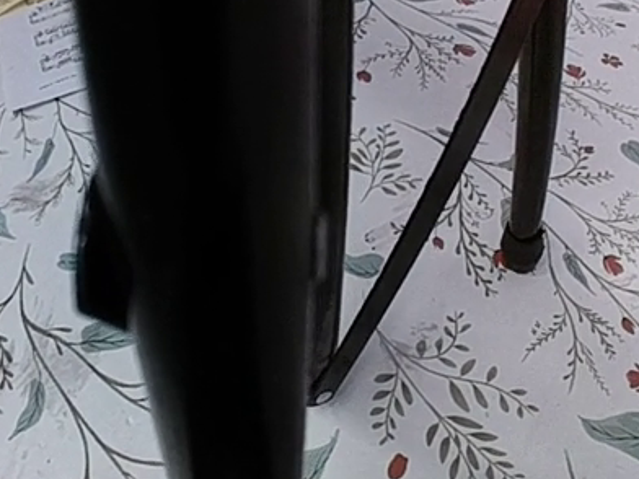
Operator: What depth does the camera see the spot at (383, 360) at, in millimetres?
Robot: 205 mm
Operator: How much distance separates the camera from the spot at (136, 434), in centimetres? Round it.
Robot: 19 cm
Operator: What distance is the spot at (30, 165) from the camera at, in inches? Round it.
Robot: 11 in
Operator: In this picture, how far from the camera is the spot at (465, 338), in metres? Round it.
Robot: 0.21 m
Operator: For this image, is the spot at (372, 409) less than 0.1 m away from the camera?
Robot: no
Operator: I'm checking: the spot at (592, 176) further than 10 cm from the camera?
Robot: yes
